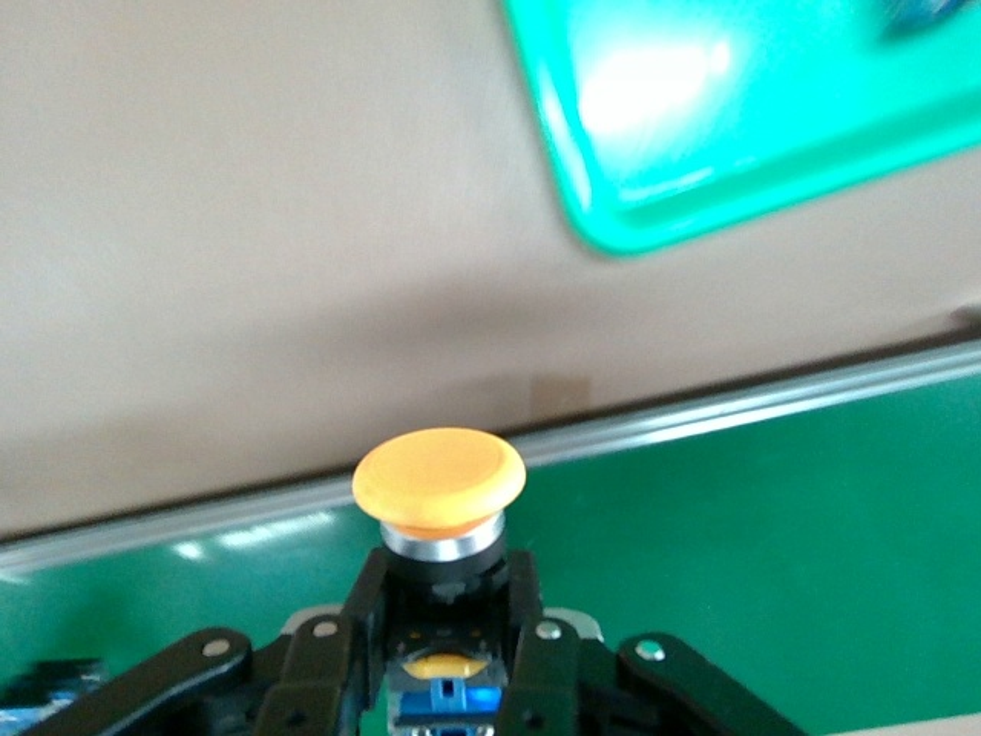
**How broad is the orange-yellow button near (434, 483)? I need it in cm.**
4.0 cm

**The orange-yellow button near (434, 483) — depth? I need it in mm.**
135 mm

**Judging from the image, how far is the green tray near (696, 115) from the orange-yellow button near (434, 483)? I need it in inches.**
8.2 in

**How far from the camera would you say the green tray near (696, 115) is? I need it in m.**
0.256 m

